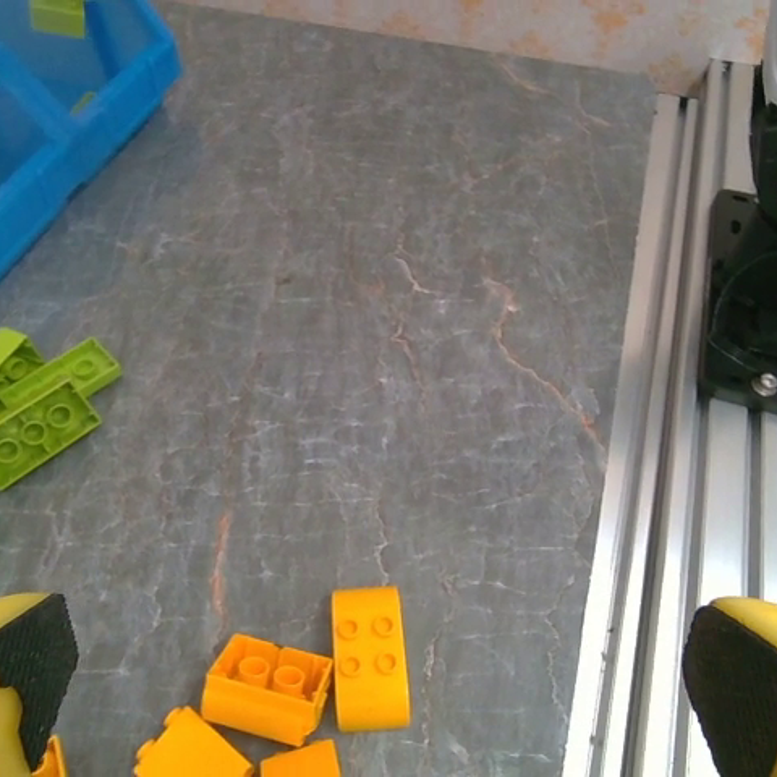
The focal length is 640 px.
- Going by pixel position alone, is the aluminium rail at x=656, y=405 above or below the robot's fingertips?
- Above.
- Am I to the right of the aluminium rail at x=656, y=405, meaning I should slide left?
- no
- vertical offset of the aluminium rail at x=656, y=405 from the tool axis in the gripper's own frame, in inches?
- 4.1 in down.
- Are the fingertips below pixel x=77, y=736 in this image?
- No.
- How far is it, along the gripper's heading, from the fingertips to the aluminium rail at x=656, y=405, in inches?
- 10.9 in forward.
